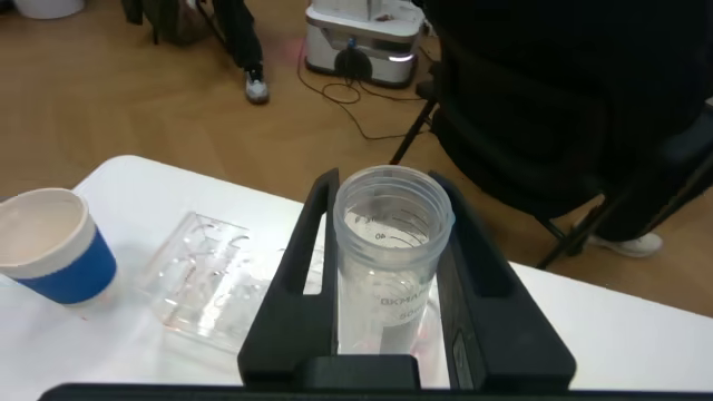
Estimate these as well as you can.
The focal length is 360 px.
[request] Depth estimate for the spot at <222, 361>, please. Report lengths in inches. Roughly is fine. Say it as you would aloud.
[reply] twelve inches
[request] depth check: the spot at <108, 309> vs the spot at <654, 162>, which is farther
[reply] the spot at <654, 162>
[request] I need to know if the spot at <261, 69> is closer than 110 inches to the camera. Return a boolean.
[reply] true
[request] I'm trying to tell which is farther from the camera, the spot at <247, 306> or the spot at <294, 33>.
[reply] the spot at <294, 33>
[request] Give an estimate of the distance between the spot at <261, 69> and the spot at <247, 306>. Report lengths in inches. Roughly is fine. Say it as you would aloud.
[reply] sixty-five inches
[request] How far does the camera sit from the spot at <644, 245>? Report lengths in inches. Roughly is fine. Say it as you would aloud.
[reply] forty-nine inches
